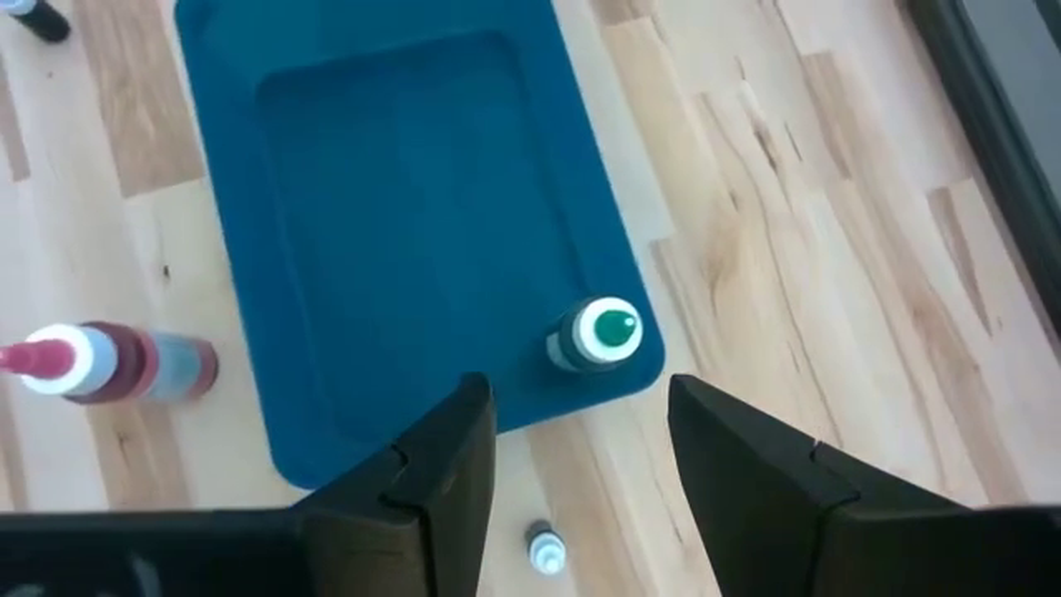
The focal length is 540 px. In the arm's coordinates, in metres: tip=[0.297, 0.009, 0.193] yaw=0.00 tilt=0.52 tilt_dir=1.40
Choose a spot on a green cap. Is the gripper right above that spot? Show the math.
Green cap: pixel (617, 322)
Spot straight below the gripper: (516, 388)
Offset right in the picture ~ 0.035 m
Offset up in the picture ~ 0.028 m
Picture right, in the arm's axes = (cos(yaw), sin(yaw)) = (cos(0.00), sin(0.00)) = (1.000, 0.000)
Picture up, in the arm's axes = (-sin(yaw), cos(yaw)) = (0.000, 1.000)
Move = offset right * picture right + offset up * picture up = 0.035 * (1.000, 0.000) + 0.028 * (0.000, 1.000) = (0.035, 0.028) m
Goal = tip + move = (0.297, 0.009) + (0.035, 0.028) = (0.332, 0.037) m
Length of the move = sqrt(0.035**2 + 0.028**2) = 0.045 m
Lined up (within 0.02 m)? 0.045 >= 0.02, so no
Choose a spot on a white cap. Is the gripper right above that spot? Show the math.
White cap: pixel (547, 546)
Spot straight below the gripper: (516, 388)
Offset right in the picture ~ 0.014 m
Offset up in the picture ~ -0.078 m
Picture right, in the arm's axes = (cos(yaw), sin(yaw)) = (cos(0.00), sin(0.00)) = (1.000, 0.000)
Picture up, in the arm's axes = (-sin(yaw), cos(yaw)) = (0.000, 1.000)
Move = offset right * picture right + offset up * picture up = 0.014 * (1.000, 0.000) + (-0.078) * (0.000, 1.000) = (0.014, -0.078) m
Goal = tip + move = (0.297, 0.009) + (0.014, -0.078) = (0.311, -0.069) m
Length of the move = sqrt(0.014**2 + (-0.078)**2) = 0.079 m
Lined up (within 0.02 m)? 0.079 >= 0.02, so no
